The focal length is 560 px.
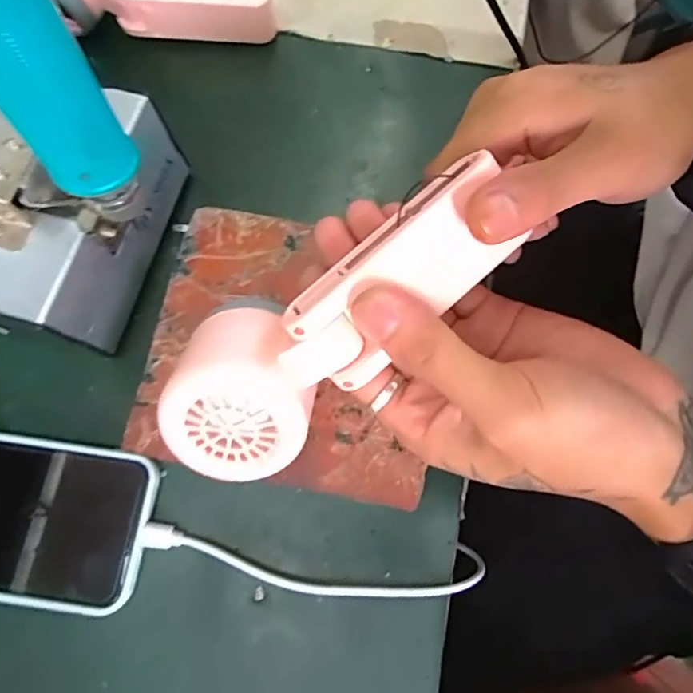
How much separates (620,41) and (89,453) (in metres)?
0.839

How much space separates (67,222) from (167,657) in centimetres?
21.1

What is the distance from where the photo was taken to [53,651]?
0.300 meters

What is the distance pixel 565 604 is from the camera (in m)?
0.448

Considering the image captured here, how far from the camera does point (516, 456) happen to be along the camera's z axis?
0.672ft

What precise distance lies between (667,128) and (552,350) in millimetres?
100

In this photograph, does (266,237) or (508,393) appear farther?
(266,237)

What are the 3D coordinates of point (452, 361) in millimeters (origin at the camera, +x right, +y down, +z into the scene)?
(39, 4, 202)

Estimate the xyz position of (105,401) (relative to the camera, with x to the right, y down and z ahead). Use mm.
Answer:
(-130, 27, 323)

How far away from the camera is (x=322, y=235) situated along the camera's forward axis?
0.738 feet

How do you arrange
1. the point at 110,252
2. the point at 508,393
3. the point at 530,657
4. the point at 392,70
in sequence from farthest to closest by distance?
1. the point at 530,657
2. the point at 392,70
3. the point at 110,252
4. the point at 508,393

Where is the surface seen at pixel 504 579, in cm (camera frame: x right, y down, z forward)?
(12.6, 17.6, 46.4)

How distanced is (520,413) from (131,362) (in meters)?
0.224

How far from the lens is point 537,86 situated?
0.679 feet

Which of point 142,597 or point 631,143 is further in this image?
point 142,597

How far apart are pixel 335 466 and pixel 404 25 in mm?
293

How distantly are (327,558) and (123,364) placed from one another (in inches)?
6.00

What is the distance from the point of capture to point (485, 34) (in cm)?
35.4

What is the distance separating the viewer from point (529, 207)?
0.652 ft

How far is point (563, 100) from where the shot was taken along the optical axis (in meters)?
0.205

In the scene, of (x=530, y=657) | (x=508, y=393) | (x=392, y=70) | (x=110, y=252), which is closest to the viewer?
(x=508, y=393)

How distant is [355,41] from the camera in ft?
1.180
